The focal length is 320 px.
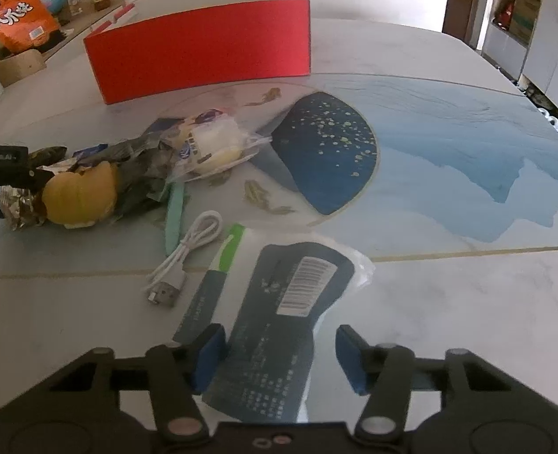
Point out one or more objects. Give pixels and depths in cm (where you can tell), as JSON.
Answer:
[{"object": "white USB cable", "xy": [175, 274]}, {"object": "green pen", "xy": [173, 218], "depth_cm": 24.1}, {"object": "barcode", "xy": [285, 306], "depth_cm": 13.6}]

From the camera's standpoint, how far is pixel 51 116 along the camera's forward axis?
1.342 feet

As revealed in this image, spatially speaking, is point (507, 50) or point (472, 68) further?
point (507, 50)

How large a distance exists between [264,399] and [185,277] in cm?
12.2

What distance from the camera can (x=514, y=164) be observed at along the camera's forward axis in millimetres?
285

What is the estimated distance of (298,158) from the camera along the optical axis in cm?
28.8

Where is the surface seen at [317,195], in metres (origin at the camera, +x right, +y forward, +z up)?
(0.030, 0.259, 0.026)

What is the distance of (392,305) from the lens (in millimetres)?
196

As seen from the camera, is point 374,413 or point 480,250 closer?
point 374,413

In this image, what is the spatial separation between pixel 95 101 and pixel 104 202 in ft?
0.92

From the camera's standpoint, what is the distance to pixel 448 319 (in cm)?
18.7

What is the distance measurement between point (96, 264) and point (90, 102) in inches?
12.50

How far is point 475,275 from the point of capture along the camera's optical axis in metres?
0.20

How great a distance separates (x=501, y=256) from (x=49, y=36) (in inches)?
40.70

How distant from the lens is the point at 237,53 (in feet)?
1.18

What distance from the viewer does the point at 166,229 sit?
23.6 centimetres

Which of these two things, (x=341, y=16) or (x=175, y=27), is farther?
(x=341, y=16)

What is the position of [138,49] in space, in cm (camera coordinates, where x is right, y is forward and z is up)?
(-17.2, 33.5, 22.2)
